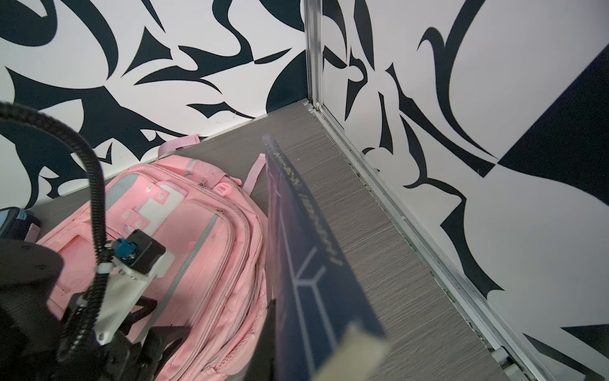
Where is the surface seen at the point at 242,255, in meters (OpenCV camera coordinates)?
(-0.073, 0.087, 0.309)

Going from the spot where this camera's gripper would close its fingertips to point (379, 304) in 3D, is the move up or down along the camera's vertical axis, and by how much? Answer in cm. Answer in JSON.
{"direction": "down", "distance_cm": 11.1}

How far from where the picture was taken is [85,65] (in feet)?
1.376

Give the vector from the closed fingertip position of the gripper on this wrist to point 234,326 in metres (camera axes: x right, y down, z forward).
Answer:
(-0.073, 0.110, 0.176)

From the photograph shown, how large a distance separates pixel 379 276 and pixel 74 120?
69.6cm

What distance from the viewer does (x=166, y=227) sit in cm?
35.8

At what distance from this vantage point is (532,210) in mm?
233

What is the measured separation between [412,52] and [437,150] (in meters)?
0.136

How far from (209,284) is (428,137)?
0.380 metres

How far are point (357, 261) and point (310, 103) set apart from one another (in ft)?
1.414

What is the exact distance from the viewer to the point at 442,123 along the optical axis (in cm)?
29.7

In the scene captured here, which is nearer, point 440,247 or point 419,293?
point 419,293

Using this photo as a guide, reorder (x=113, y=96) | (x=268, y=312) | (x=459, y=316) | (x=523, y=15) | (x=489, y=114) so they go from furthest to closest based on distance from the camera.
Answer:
(x=113, y=96), (x=459, y=316), (x=489, y=114), (x=523, y=15), (x=268, y=312)

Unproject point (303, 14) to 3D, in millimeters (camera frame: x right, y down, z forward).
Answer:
(25, -385, 498)

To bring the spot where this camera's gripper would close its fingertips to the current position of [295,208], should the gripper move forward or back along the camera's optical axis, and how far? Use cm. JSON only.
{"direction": "back", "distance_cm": 2.0}

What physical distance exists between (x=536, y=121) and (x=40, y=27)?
713mm

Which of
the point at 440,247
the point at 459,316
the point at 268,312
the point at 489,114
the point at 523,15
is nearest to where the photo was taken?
the point at 268,312

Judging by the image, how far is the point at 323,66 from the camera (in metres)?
0.539

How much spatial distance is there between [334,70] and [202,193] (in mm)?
391

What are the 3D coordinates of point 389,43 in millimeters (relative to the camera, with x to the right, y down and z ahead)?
(152, -215, 334)

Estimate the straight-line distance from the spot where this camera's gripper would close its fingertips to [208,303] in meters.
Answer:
0.240

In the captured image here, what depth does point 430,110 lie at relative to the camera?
30.7 cm

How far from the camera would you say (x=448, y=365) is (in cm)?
27.7

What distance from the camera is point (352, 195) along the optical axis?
0.435 m

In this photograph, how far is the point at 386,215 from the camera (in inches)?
15.81

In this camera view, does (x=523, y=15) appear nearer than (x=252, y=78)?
Yes
